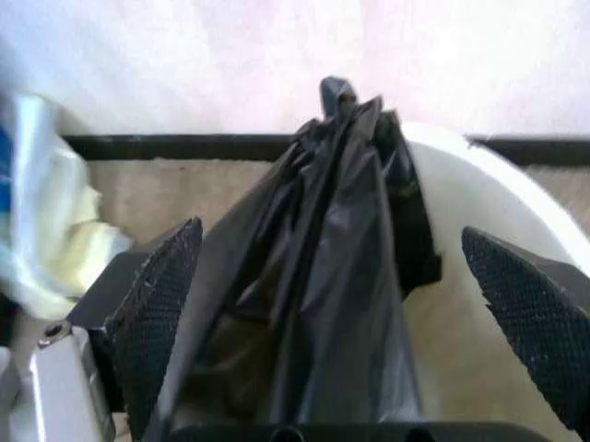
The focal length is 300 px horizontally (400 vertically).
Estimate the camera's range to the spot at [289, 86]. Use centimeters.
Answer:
The camera is 43.8 cm from the spot at [289, 86].
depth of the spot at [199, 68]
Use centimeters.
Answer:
Estimated at 43.9 cm.
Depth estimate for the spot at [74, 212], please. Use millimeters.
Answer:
That's 504 mm.
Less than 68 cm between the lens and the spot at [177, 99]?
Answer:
yes
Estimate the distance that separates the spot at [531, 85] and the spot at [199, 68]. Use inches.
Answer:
roughly 17.8 in
